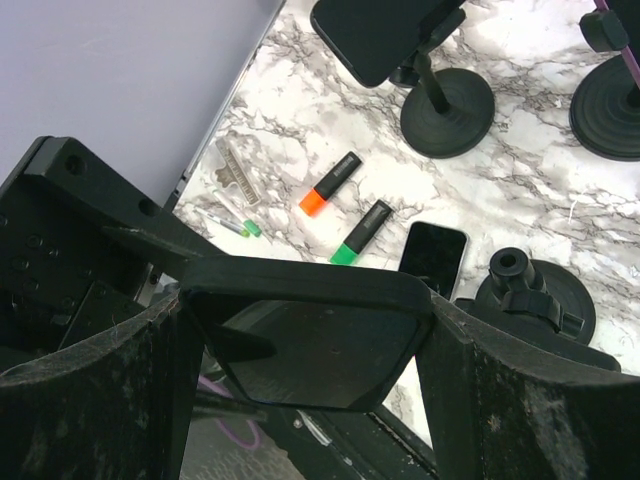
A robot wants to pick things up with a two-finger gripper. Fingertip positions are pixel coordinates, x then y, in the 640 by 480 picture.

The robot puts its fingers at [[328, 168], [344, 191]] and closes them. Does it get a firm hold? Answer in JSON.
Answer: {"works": true}

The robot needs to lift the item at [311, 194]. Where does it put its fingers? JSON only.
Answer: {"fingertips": [[322, 174], [340, 195]]}

